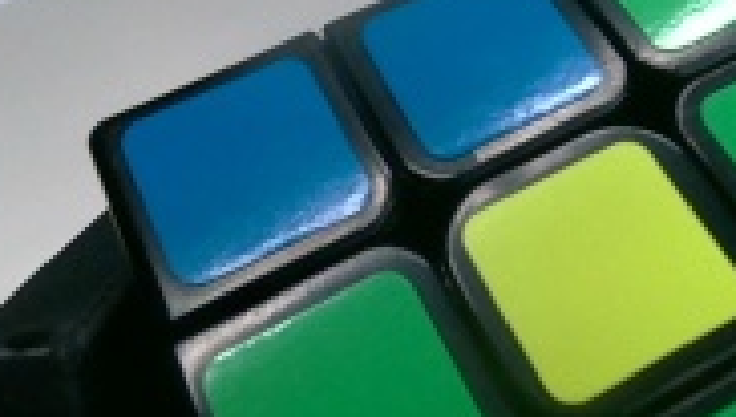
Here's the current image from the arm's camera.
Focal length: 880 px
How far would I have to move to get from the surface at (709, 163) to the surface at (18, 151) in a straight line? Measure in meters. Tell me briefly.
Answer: Straight line: 0.251 m.
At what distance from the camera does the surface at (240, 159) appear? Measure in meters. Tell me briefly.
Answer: It's roughly 0.062 m from the lens.
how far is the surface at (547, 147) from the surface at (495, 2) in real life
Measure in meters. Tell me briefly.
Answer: Looks like 0.013 m.
